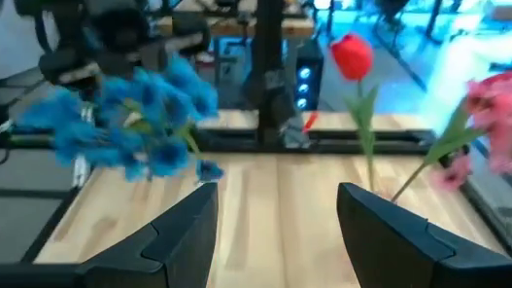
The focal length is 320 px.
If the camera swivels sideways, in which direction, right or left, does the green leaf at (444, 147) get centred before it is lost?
right
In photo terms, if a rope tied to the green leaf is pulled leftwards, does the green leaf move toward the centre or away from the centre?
toward the centre
